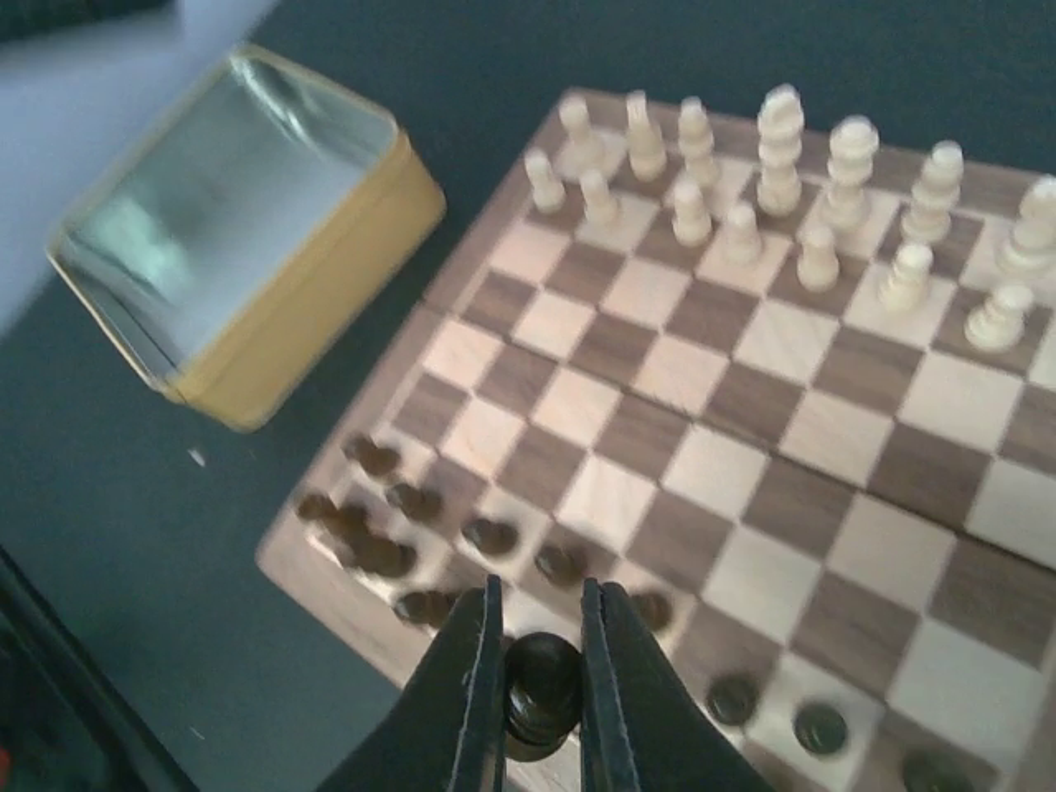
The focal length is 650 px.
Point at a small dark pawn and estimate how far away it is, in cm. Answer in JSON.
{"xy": [563, 565], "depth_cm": 23.0}
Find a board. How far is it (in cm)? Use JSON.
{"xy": [794, 461], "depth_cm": 22.9}
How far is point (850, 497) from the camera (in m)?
0.218
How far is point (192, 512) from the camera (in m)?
0.343
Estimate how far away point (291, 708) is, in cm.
27.9
